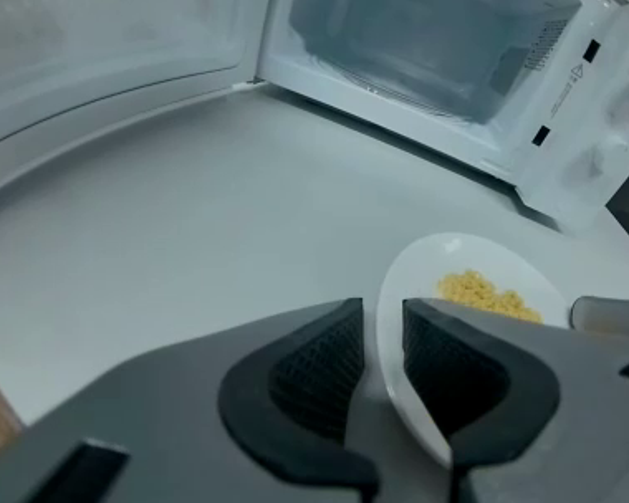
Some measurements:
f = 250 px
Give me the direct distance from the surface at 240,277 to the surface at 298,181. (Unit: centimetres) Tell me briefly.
The surface at 298,181 lies at a distance from the surface at 240,277 of about 8.7 centimetres.

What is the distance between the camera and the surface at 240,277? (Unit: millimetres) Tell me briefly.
The estimated depth of the surface at 240,277 from the camera is 134 millimetres.

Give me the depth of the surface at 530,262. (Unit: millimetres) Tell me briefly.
The depth of the surface at 530,262 is 176 millimetres.

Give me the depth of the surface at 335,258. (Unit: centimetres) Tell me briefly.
Measured from the camera, the surface at 335,258 is 15.1 centimetres away.

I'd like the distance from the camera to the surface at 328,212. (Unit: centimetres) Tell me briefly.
Seen from the camera, the surface at 328,212 lies at a depth of 17.2 centimetres.

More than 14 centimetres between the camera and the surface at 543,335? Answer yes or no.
No.

